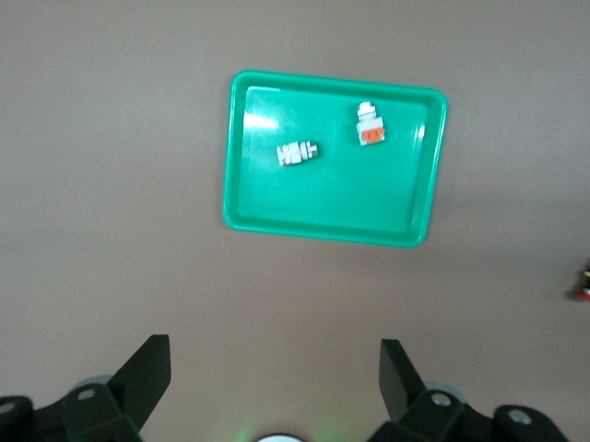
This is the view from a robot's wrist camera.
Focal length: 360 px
**Question:** How far is the point at 454,333 from where the picture was taken?
**Answer:** About 0.651 m from the camera.

**Question:** I'd like the distance from the camera to the point at 311,369.
**Answer:** Somewhere near 0.669 m.

**Question:** For this image, determine the depth of the point at 112,429.
**Answer:** Around 0.086 m.

